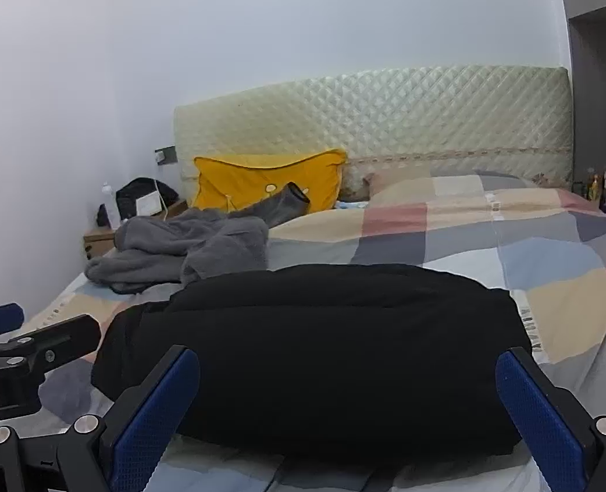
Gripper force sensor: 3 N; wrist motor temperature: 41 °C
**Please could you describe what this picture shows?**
A bed with a patchwork-patterned cover has a large black fabric bundle in front, with a grey garment or blanket and a yellow pillow behind it, and gripper parts with blue pads at the edges.

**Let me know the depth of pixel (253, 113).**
Approximately 139.7 cm.

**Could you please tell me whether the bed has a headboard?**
Yes, there is a headboard at the back of the bed.

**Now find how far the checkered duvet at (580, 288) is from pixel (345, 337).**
Approximately 53.1 cm.

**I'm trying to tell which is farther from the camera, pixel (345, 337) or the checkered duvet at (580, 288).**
The checkered duvet at (580, 288).

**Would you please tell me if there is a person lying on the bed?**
No, nobody is visible.

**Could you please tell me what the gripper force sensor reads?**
It reads 3 N.

